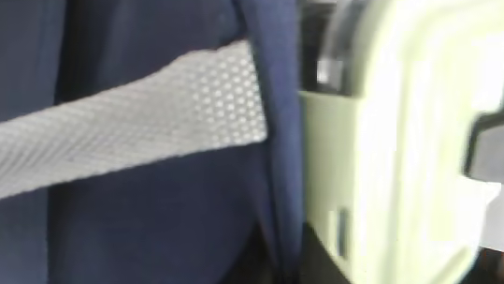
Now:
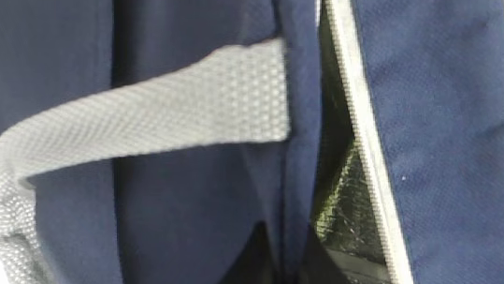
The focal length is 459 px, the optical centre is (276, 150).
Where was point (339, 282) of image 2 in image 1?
on the gripper
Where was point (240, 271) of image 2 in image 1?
on the gripper
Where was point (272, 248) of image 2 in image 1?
on the gripper
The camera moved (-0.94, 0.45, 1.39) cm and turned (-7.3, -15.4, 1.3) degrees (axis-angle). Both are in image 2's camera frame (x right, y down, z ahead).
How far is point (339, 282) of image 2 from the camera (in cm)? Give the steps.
In image 1: it moves with the camera, so can't triangulate
Depth by eye ≈ 8.8 cm
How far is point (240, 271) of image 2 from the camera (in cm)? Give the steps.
In image 1: it moves with the camera, so can't triangulate
Depth by eye ≈ 9.1 cm
